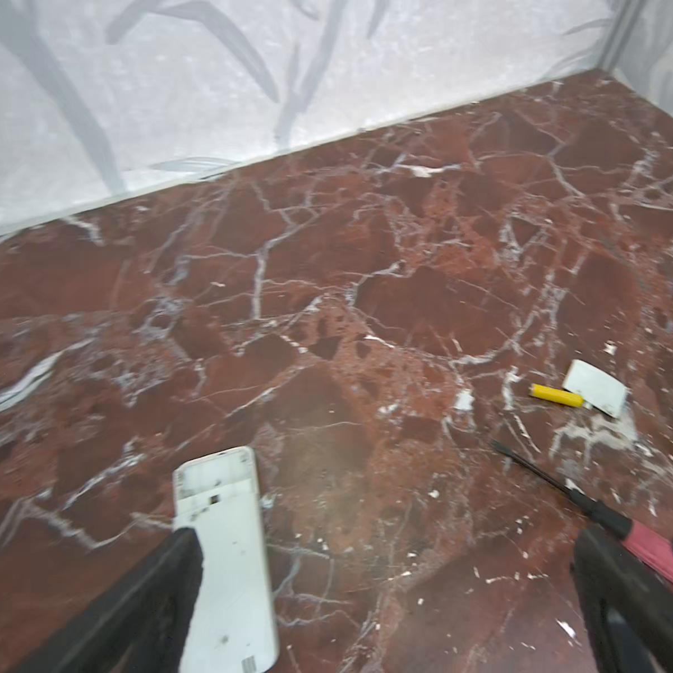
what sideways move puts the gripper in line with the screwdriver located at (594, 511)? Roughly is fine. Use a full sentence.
Seen from the wrist camera, the screwdriver located at (594, 511) is offset from the fingertips by 15 centimeters right.
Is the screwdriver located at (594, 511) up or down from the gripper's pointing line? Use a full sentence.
For pointing at the screwdriver located at (594, 511), the required vertical shift in the gripper's own frame is down.
